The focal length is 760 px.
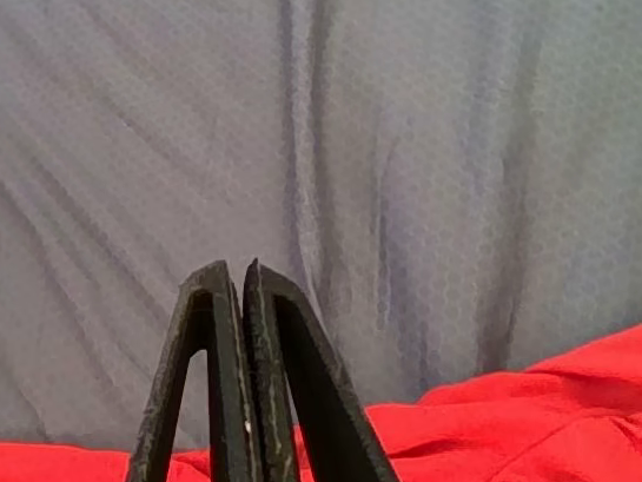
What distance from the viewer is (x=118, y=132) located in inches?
18.25

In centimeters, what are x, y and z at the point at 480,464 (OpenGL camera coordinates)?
(6.7, -9.7, -33.8)

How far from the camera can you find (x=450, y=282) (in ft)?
1.335

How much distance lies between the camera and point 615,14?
46.7 cm

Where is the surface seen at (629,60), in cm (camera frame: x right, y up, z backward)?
(16.0, 9.4, -45.5)

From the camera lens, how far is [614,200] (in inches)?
16.63

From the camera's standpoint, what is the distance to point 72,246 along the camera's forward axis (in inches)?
17.13

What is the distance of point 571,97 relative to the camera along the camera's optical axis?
448mm

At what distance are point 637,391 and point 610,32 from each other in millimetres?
205

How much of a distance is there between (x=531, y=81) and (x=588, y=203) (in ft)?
0.253

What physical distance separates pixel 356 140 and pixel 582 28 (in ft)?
0.448

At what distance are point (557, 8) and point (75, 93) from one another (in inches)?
11.27

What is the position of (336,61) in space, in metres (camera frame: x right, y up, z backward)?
(0.006, 0.104, -0.467)

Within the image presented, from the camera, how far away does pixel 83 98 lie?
476 mm

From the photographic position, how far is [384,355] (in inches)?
15.49

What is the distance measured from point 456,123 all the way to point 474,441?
18.0cm

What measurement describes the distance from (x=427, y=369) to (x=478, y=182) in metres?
0.107

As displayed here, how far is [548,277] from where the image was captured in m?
0.406
